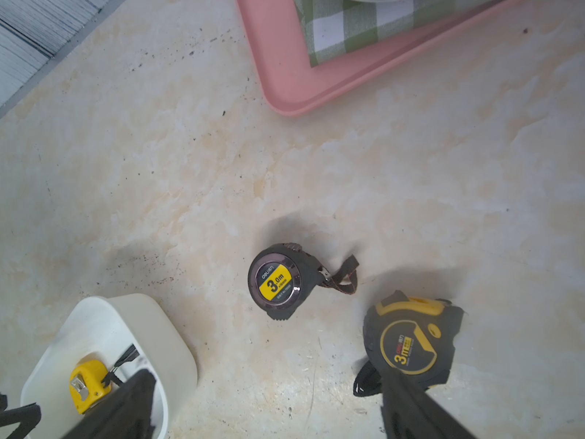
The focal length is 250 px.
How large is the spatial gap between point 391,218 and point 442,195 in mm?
41

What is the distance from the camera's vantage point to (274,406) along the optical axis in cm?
25.2

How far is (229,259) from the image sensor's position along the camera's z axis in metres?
0.267

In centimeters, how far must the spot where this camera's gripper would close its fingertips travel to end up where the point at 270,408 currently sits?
21.0

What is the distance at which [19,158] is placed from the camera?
37.6 cm

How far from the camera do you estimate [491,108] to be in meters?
0.206

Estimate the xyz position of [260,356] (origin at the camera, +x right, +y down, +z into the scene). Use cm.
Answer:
(-3.5, 13.8, 25.7)

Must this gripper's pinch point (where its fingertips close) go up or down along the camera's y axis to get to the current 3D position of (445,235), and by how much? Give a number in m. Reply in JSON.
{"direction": "up", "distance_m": 0.043}

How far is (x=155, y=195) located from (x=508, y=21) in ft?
1.171

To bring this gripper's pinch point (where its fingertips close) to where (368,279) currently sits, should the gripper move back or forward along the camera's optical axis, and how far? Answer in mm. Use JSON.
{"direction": "forward", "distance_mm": 137}

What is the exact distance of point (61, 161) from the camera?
347mm

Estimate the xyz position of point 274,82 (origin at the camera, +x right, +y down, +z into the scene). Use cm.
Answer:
(-2.0, -12.5, 25.0)

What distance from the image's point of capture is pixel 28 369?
37.6 centimetres

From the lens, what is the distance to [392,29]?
8.00 inches

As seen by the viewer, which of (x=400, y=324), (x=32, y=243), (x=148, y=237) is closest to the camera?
(x=400, y=324)

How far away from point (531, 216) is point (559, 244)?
0.080ft

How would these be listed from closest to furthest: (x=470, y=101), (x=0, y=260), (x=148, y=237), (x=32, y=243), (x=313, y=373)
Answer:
(x=470, y=101), (x=313, y=373), (x=148, y=237), (x=32, y=243), (x=0, y=260)

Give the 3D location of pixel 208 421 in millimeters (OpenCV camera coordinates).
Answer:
(-102, 226, 275)

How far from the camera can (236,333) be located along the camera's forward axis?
265 mm

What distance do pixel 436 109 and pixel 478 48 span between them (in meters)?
0.046

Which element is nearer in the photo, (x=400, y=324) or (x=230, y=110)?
(x=400, y=324)

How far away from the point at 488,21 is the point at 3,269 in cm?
73.1

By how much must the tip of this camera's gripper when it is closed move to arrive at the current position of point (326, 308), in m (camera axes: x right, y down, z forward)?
(0.040, 0.025, 0.147)

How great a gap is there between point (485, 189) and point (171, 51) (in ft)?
1.130

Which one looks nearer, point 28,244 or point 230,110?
point 230,110

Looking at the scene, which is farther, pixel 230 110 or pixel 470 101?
pixel 230 110

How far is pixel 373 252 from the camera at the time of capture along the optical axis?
0.227 meters
